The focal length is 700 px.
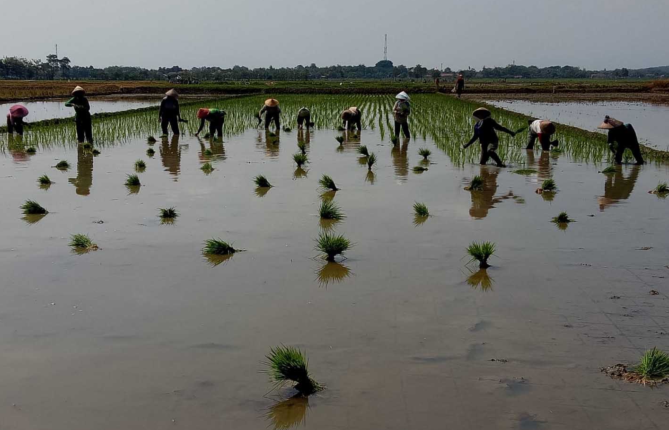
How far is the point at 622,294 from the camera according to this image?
444 cm

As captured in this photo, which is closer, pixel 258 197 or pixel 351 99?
pixel 258 197

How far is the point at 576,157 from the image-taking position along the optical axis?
35.4 feet

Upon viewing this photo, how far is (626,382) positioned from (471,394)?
0.74 meters

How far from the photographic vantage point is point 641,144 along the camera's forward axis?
12.8 metres

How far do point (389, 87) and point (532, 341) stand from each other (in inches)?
1611

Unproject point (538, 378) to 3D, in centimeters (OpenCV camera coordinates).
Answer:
(96, 77, 328)

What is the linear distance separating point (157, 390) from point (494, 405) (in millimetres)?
1536

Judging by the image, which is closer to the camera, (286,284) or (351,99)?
(286,284)

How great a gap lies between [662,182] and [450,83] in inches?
1492

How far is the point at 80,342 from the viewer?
3.78 m

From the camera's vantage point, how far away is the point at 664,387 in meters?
3.18

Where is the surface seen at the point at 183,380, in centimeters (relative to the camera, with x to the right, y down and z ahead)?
(-72, 79, 333)

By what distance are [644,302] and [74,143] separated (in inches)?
448

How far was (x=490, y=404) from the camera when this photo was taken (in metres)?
3.06

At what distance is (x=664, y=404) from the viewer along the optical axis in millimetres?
3026

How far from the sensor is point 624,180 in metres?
8.72

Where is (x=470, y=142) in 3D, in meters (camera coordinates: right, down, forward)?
(1.93, -1.03, 9.87)

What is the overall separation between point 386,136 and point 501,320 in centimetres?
1118

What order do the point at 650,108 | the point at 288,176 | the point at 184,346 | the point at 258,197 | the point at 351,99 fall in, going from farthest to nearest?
the point at 351,99 → the point at 650,108 → the point at 288,176 → the point at 258,197 → the point at 184,346

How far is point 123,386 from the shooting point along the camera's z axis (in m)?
3.27

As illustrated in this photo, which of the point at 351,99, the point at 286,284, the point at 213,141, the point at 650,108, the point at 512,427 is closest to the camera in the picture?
the point at 512,427

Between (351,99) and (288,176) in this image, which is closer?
(288,176)
